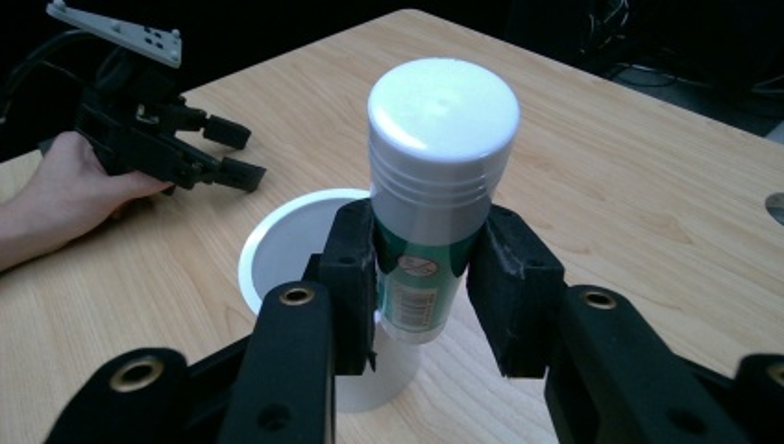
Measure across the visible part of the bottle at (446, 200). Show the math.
Physical span ≈ 2.3 cm
Endpoints: (372, 200), (490, 200)
Span in the image = 490 - 372 = 118 px
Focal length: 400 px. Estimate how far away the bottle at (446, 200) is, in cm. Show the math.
Depth = focal length · physical span / span in the image = 400 · 2.3 / 118 = 7.8 cm
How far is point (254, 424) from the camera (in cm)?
4.7
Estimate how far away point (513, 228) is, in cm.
8.8
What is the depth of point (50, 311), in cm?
28.6
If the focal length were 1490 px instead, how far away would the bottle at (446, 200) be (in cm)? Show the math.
Depth = focal length · physical span / span in the image = 1490 · 2.3 / 118 = 29.0 cm
